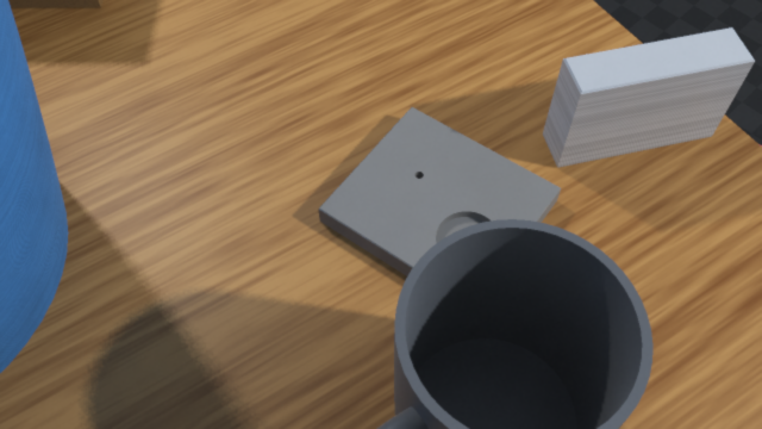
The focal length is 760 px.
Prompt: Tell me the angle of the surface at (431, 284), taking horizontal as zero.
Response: 90°

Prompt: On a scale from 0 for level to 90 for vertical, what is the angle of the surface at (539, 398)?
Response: 0°

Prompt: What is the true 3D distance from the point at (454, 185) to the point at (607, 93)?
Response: 7.7 cm

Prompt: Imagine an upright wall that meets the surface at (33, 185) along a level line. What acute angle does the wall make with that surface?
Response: 11°

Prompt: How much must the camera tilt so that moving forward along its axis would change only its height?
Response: 33°

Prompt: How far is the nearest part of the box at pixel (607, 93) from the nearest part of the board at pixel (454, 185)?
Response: 1.6 cm

